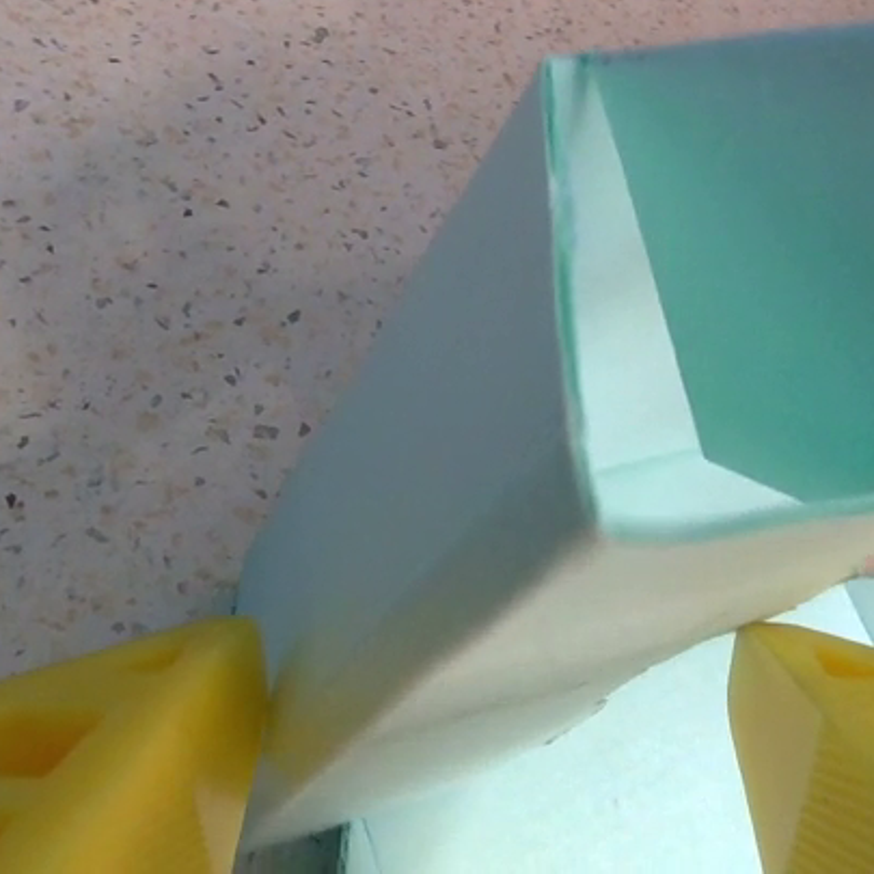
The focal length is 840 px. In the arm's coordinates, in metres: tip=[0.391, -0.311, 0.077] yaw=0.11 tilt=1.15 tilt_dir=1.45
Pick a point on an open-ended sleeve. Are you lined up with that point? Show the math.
Open-ended sleeve: at (767, 270)
Spot straight below the gripper: (496, 663)
Gap right in the picture ≈ 0.002 m
Gap up in the picture ≈ 0.022 m
Picture right, in the arm's axes = (cos(yaw), sin(yaw)) = (cos(0.11), sin(0.11)) = (0.994, 0.110)
Picture up, in the arm's axes = (-sin(yaw), cos(yaw)) = (-0.110, 0.994)
Move = gap right · picture right + gap up · picture up = 0.002 · (0.994, 0.110) + 0.022 · (-0.110, 0.994) = (0.000, 0.022) m
Target = tip + move = (0.391, -0.311) + (0.000, 0.022) = (0.391, -0.289) m
Length of the move = √(0.000² + 0.022²) = 0.022 m
Lined up (within 0.02 m)? 0.022 ≥ 0.02, so no
